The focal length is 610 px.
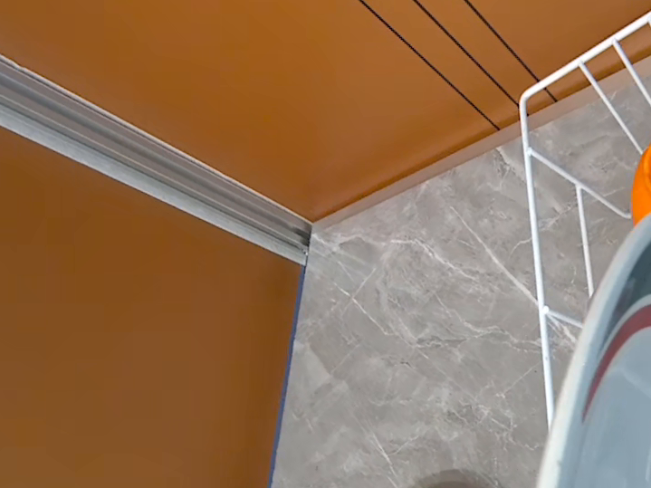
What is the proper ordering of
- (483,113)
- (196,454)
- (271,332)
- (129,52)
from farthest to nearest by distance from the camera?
(271,332) → (196,454) → (129,52) → (483,113)

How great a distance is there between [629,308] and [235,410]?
2.299 ft

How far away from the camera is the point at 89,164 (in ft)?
2.499

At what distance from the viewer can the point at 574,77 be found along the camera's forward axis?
55.6cm

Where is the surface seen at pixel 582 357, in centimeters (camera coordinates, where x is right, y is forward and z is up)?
(3.9, 8.7, -1.6)

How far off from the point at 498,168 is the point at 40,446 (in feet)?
1.608

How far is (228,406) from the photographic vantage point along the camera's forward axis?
2.517ft

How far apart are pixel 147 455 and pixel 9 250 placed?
22.3 centimetres

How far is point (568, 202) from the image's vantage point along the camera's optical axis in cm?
50.0

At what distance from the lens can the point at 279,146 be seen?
2.455 feet

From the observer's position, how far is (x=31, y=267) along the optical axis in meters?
0.701

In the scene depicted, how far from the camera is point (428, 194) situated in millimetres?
664

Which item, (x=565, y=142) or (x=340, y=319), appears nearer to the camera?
(x=565, y=142)

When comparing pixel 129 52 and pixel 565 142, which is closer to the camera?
pixel 565 142

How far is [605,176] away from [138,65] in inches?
17.93

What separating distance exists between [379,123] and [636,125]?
0.284m

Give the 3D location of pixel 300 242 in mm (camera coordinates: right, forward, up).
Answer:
(-23, 870, 0)

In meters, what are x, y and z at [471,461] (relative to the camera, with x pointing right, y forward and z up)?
(0.119, 0.484, -0.169)

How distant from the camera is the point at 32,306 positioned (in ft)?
2.263

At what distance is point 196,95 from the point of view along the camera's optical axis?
0.705 m

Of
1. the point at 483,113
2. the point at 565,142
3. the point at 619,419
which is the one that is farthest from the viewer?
the point at 483,113

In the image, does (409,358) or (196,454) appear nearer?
(409,358)

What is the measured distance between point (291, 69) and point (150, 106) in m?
0.170
